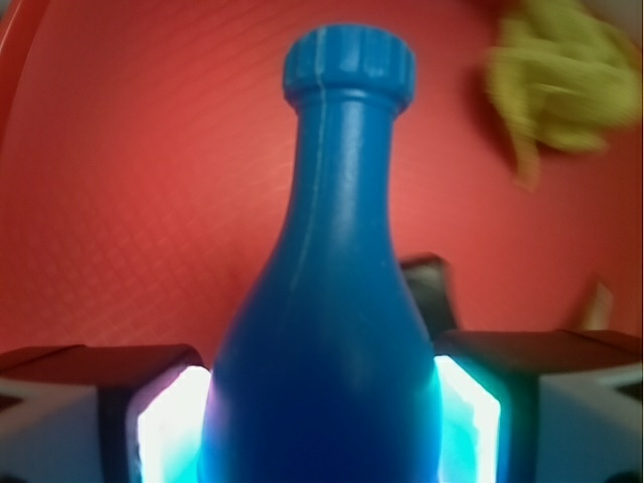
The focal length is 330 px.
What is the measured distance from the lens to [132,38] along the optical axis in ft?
0.543

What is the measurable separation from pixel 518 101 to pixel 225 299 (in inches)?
7.58

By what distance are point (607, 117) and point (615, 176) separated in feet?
0.204

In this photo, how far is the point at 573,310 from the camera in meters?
0.198

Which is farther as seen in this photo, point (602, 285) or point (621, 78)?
point (602, 285)

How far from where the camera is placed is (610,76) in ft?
0.491

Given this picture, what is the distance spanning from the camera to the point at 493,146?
0.615 feet

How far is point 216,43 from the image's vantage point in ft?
0.558

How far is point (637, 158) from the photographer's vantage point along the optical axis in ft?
0.651

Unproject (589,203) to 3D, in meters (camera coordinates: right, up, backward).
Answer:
(0.179, 0.027, -0.196)

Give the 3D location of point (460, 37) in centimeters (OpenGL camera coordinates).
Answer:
(8.9, 12.0, -18.1)

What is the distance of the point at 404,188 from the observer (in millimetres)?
184

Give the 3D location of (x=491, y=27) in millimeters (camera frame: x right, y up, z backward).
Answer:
(110, 130, -184)

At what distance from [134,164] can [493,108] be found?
0.204 meters

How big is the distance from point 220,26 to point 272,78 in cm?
3.9

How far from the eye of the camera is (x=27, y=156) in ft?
0.540

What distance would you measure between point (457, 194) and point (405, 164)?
0.035 metres

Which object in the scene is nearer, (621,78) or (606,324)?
(621,78)

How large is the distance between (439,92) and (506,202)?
0.247 feet

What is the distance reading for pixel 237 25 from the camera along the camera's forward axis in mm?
170
